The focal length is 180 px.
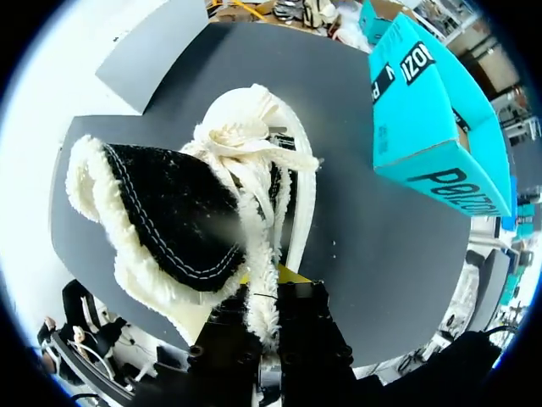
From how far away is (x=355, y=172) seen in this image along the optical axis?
23.7 centimetres

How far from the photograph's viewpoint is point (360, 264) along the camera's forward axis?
0.756ft

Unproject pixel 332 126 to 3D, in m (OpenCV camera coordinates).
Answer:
(0.090, -0.111, 0.240)

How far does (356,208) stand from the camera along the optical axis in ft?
0.769

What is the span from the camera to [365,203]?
0.235m

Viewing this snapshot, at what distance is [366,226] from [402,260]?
4.21 inches

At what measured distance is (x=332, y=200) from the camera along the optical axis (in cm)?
23.4

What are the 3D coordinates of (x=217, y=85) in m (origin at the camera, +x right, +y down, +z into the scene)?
(-0.090, -0.190, 0.239)

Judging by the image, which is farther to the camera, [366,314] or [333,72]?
[333,72]

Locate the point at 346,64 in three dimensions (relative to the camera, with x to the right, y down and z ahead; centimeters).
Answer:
(14.5, -26.4, 24.9)

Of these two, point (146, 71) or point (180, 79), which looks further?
point (180, 79)

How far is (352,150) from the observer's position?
0.239 metres

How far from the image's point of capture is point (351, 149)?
239 mm

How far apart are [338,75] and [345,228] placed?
0.263 m

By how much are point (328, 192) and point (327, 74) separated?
21.2 cm

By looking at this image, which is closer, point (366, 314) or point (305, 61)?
point (366, 314)

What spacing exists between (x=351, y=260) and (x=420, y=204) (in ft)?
0.560

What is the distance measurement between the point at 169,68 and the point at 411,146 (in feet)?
1.381

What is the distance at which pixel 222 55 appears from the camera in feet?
0.797

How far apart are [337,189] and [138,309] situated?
39.3 cm

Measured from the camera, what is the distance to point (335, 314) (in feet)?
0.738
